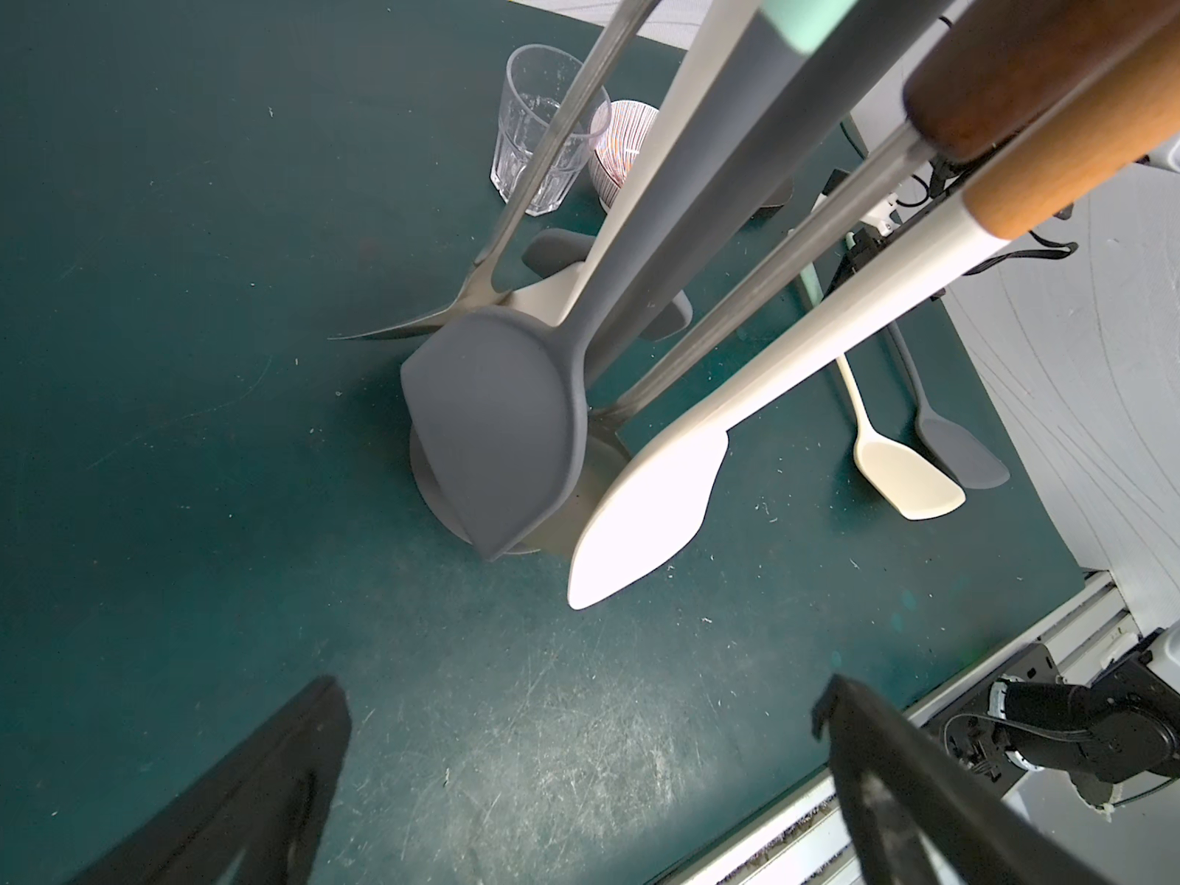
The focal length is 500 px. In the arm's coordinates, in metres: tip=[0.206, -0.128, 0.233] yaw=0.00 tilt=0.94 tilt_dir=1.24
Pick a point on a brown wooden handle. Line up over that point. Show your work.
Brown wooden handle: pixel (1029, 179)
Going straight down, the gripper lands at: (431, 671)
Offset right in the picture ≈ 0.045 m
Offset up in the picture ≈ 0.073 m
Picture right, in the arm's axes = (cos(yaw), sin(yaw)) = (cos(0.00), sin(0.00)) = (1.000, 0.000)
Picture up, in the arm's axes = (-sin(yaw), cos(yaw)) = (0.000, 1.000)
Move = offset right · picture right + offset up · picture up = 0.045 · (1.000, 0.000) + 0.073 · (0.000, 1.000) = (0.045, 0.073) m
Goal = tip + move = (0.206, -0.128) + (0.045, 0.073) = (0.251, -0.055) m
Distance to move = √(0.045² + 0.073²) = 0.086 m
Already lined up (within 0.02 m)? 0.086 ≥ 0.02, so no
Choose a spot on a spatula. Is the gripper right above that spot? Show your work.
Spatula: pixel (1118, 102)
Going straight down, the gripper lands at: (431, 671)
Offset right in the picture ≈ 0.041 m
Offset up in the picture ≈ 0.072 m
Picture right, in the arm's axes = (cos(yaw), sin(yaw)) = (cos(0.00), sin(0.00)) = (1.000, 0.000)
Picture up, in the arm's axes = (-sin(yaw), cos(yaw)) = (0.000, 1.000)
Move = offset right · picture right + offset up · picture up = 0.041 · (1.000, 0.000) + 0.072 · (0.000, 1.000) = (0.041, 0.072) m
Goal = tip + move = (0.206, -0.128) + (0.041, 0.072) = (0.247, -0.056) m
Distance to move = √(0.041² + 0.072²) = 0.083 m
Lined up (within 0.02 m)? 0.083 ≥ 0.02, so no
